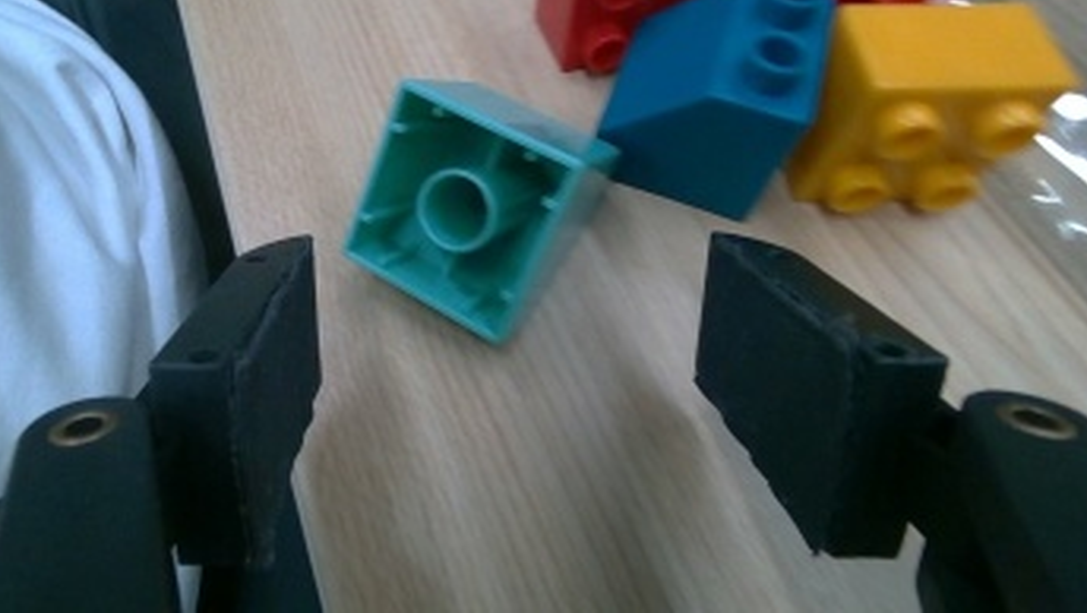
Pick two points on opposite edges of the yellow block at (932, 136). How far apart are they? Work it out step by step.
Actual size: about 3.7 cm
Edge pixels: (932, 4), (932, 210)
Size in the image = 210 - 4 = 206 px
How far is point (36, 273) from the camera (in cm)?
14.8
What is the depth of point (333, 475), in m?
0.106
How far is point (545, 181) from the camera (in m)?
0.113
